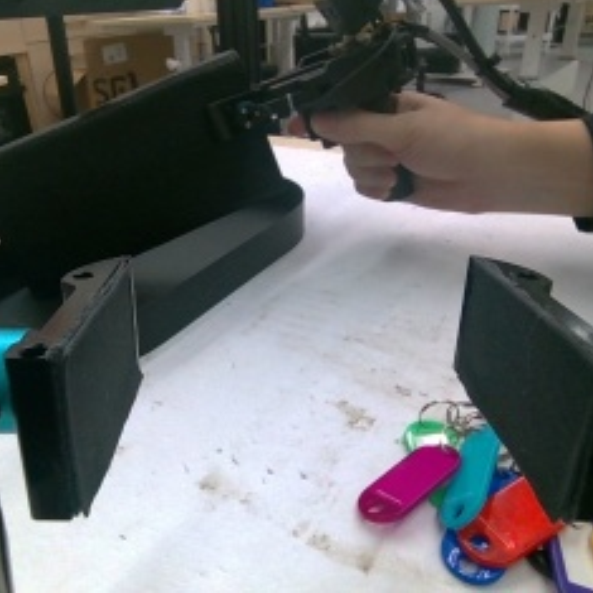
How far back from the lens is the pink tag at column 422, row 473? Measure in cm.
Approximately 21.2 centimeters.

